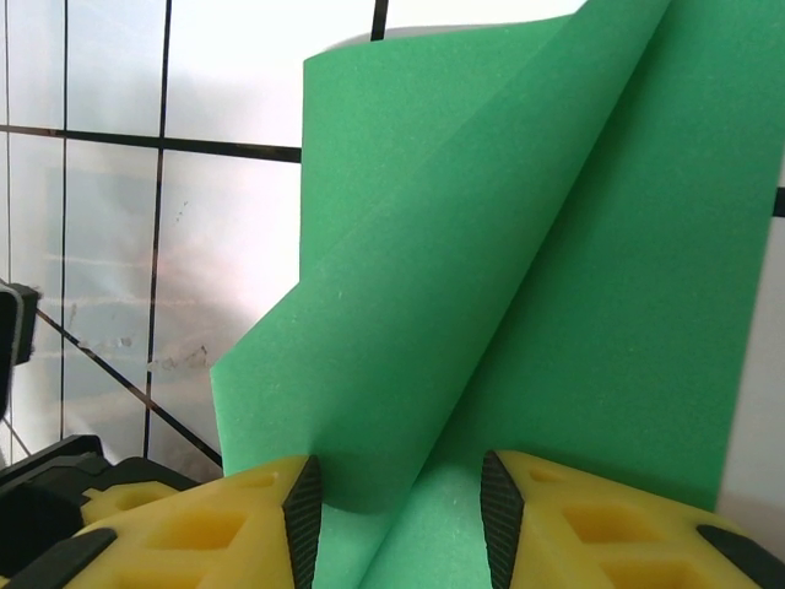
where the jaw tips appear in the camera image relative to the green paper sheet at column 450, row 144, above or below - below
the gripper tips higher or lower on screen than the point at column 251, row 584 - higher
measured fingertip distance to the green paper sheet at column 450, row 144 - 6 centimeters
